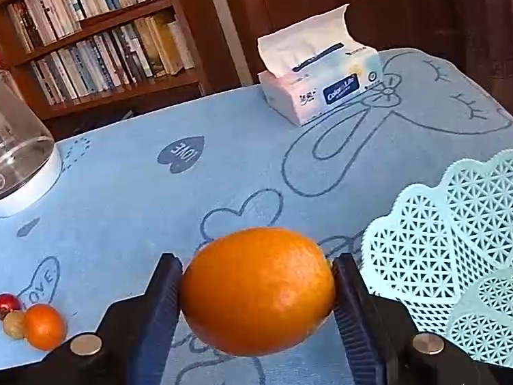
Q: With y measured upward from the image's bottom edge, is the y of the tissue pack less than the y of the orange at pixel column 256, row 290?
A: no
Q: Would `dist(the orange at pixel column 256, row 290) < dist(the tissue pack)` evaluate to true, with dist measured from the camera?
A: yes
